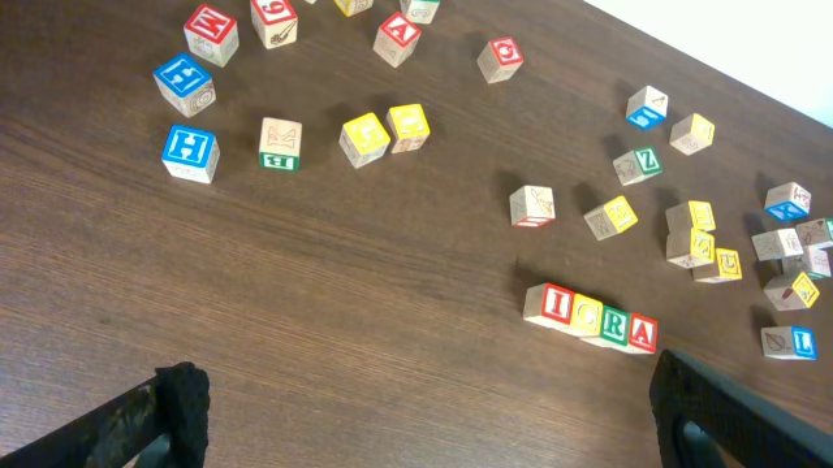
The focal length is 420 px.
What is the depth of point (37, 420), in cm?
26.7
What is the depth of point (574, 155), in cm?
45.4
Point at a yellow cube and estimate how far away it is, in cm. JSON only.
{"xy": [406, 116], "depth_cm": 37.0}
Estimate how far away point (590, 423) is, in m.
0.377
